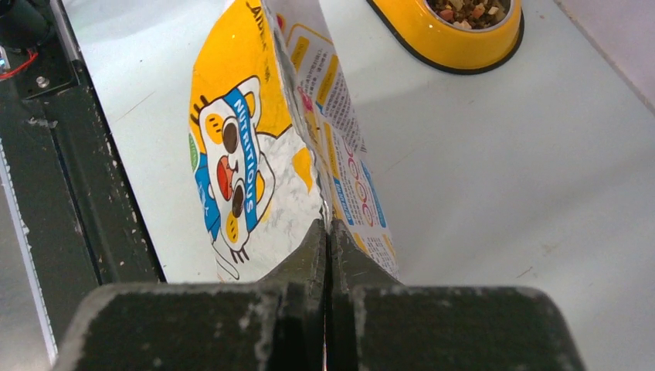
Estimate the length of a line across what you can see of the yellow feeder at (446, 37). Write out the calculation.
True size ≈ 19.9 cm
Endpoints: (395, 37), (521, 37)
Size in the image = 521 - 395 = 126 px
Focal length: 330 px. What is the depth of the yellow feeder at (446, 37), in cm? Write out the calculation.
Distance = focal length * true size / size in the image = 330 * 19.9 / 126 = 52.1 cm
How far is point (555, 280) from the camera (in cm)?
40.8
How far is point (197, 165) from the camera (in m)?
0.273
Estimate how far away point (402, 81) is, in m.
0.483
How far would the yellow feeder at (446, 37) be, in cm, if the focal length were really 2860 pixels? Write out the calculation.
Distance = focal length * true size / size in the image = 2860 * 19.9 / 126 = 451.7 cm
